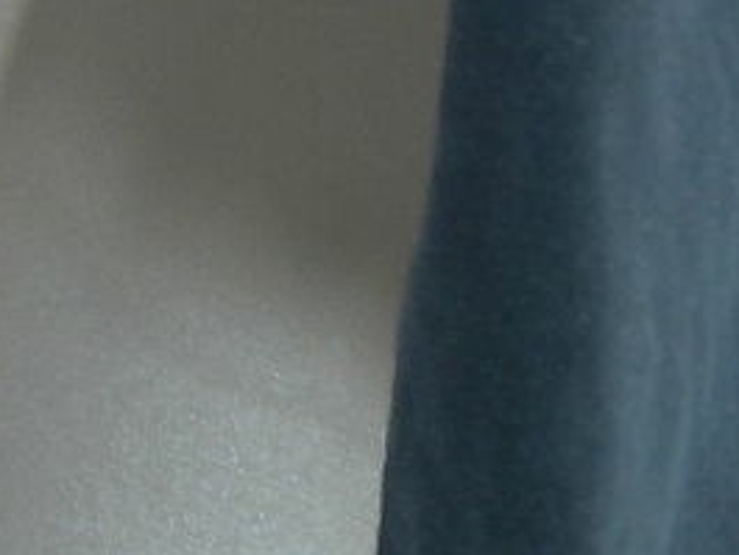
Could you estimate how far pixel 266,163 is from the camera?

The camera is 21.2 cm from pixel 266,163.

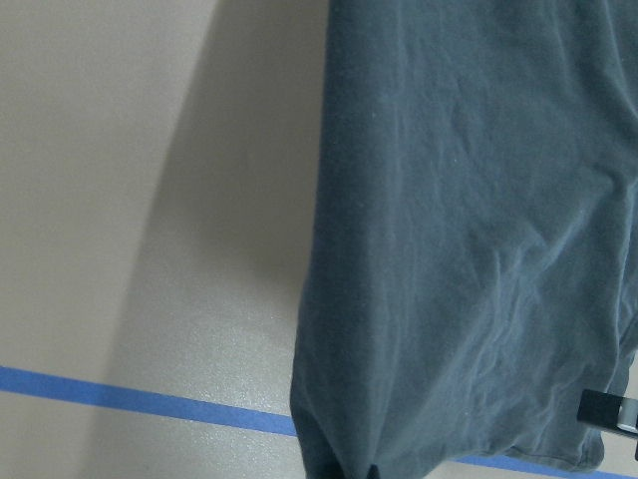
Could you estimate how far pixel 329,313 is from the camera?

The camera is 15.7 cm from pixel 329,313.

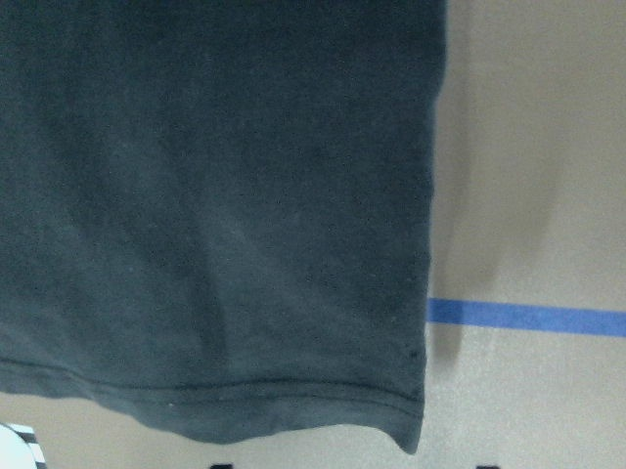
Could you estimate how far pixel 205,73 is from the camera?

The camera is 13.0 cm from pixel 205,73.

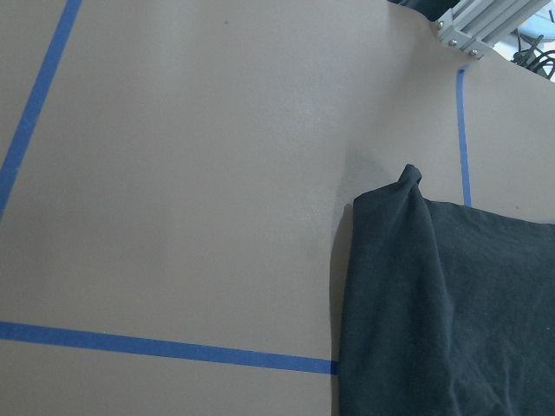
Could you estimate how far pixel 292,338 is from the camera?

The camera is 30.3 cm from pixel 292,338.

